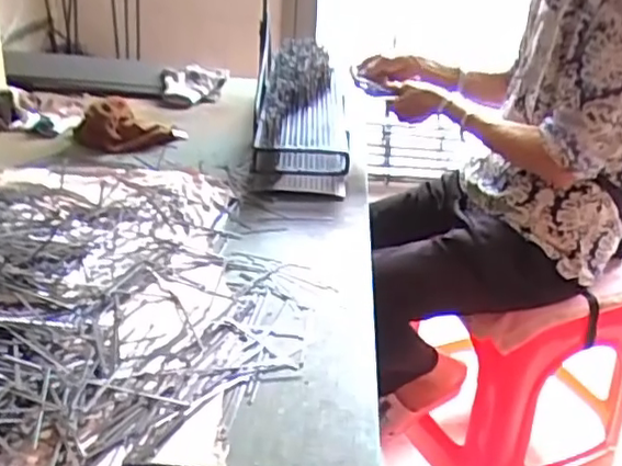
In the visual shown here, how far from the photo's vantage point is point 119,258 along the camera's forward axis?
2.930ft

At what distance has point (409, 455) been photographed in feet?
4.337

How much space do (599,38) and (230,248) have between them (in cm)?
57.1

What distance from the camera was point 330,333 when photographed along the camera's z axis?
77.6cm

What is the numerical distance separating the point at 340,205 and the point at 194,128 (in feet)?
1.625

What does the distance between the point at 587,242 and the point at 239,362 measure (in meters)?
0.621

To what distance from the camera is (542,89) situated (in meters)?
1.040

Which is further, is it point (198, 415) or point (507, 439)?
point (507, 439)

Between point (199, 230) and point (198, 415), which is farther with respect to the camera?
point (199, 230)

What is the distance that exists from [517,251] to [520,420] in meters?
0.369

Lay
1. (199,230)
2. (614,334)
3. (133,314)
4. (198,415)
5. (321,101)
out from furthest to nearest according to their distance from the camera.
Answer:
(321,101)
(614,334)
(199,230)
(133,314)
(198,415)

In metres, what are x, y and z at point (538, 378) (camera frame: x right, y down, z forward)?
(0.393, 0.253, 1.183)

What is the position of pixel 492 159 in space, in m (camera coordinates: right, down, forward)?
(0.309, -0.125, 1.165)

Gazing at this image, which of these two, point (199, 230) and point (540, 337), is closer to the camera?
point (199, 230)

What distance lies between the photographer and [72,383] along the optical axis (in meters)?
0.650

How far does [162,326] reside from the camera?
29.99 inches

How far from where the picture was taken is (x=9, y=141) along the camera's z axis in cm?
129.3

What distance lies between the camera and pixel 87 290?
0.807 metres

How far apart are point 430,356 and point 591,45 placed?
57.9cm

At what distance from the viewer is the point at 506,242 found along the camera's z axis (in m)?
1.026

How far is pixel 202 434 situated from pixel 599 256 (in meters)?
0.742

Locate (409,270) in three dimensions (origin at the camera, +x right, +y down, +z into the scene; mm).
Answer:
(146, 55, 1007)

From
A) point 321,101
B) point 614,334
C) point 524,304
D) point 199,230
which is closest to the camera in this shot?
point 199,230
